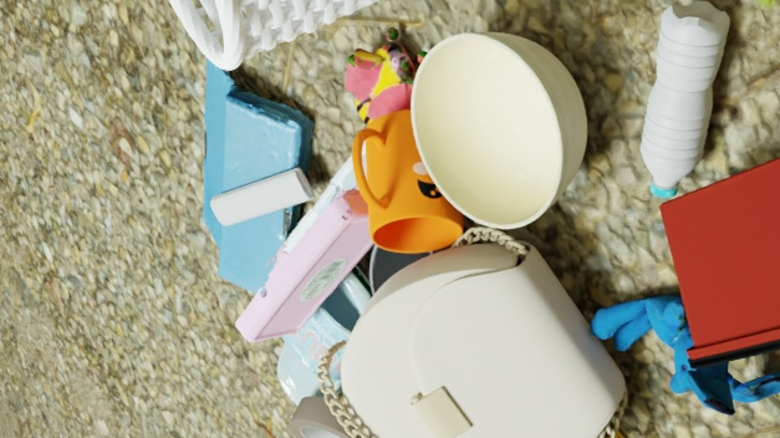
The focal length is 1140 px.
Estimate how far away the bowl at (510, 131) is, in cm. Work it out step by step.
Endpoints: (499, 33), (499, 229)
Physical size: about 15.1 cm
Apparent size = 229 - 33 = 196 px
Distance from the camera = focal length * physical size / apparent size = 1140 * 15.1 / 196 = 87.8 cm
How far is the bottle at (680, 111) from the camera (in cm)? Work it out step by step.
Endpoints: (699, 0), (665, 198)
Physical size: about 13.8 cm
Apparent size = sqrt((699 - 665)^2 + (198 - 0)^2) = 201 px
Distance from the camera = focal length * physical size / apparent size = 1140 * 13.8 / 201 = 78.3 cm
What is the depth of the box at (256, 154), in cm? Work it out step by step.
Endpoints: (258, 95), (250, 293)
Physical size: about 20.6 cm
Apparent size = sqrt((258 - 250)^2 + (293 - 95)^2) = 198 px
Distance from the camera = focal length * physical size / apparent size = 1140 * 20.6 / 198 = 118.6 cm
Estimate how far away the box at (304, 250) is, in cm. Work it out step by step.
Endpoints: (356, 183), (241, 335)
Physical size: about 17.7 cm
Apparent size = sqrt((356 - 241)^2 + (335 - 183)^2) = 191 px
Distance from the camera = focal length * physical size / apparent size = 1140 * 17.7 / 191 = 105.6 cm
